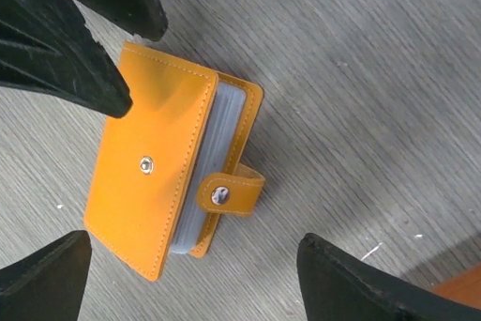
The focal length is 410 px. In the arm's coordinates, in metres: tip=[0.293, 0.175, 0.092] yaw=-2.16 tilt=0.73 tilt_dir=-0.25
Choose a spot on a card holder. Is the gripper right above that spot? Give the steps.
Card holder: pixel (141, 195)
Spot straight below the gripper: (222, 209)
Gap right in the image ≈ -0.039 m
Gap up in the image ≈ 0.006 m
Image right, in the arm's axes = (cos(yaw), sin(yaw)) = (cos(-2.16), sin(-2.16)) = (-0.556, -0.831)
Image up, in the arm's axes = (-sin(yaw), cos(yaw)) = (0.831, -0.556)
Move = gap right × image right + gap up × image up = -0.039 × (-0.556, -0.831) + 0.006 × (0.831, -0.556) = (0.027, 0.029) m
Target = tip + move = (0.293, 0.175) + (0.027, 0.029) = (0.320, 0.204) m
Distance to move = √(0.027² + 0.029²) = 0.040 m
Lined up (within 0.02 m)? 0.040 ≥ 0.02, so no
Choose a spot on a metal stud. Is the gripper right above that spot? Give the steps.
Metal stud: pixel (221, 191)
Spot straight below the gripper: (222, 209)
Gap right in the image ≈ 0.000 m
Gap up in the image ≈ 0.009 m
Image right, in the arm's axes = (cos(yaw), sin(yaw)) = (cos(-2.16), sin(-2.16)) = (-0.556, -0.831)
Image up, in the arm's axes = (-sin(yaw), cos(yaw)) = (0.831, -0.556)
Move = gap right × image right + gap up × image up = 0.000 × (-0.556, -0.831) + 0.009 × (0.831, -0.556) = (0.007, -0.005) m
Target = tip + move = (0.293, 0.175) + (0.007, -0.005) = (0.300, 0.170) m
Distance to move = √(0.007² + (-0.005)²) = 0.009 m
Lined up (within 0.02 m)? 0.009 < 0.02, so yes
